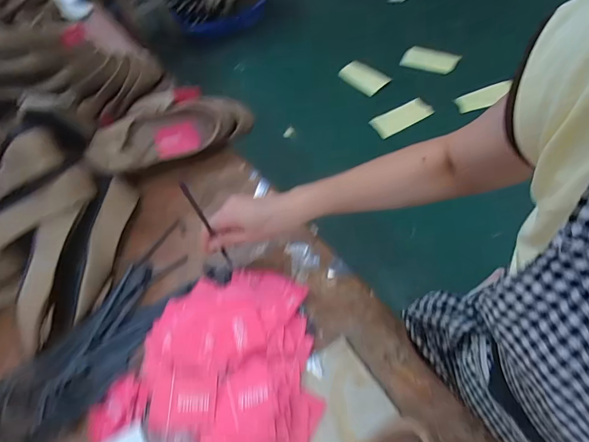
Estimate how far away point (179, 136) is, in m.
0.636
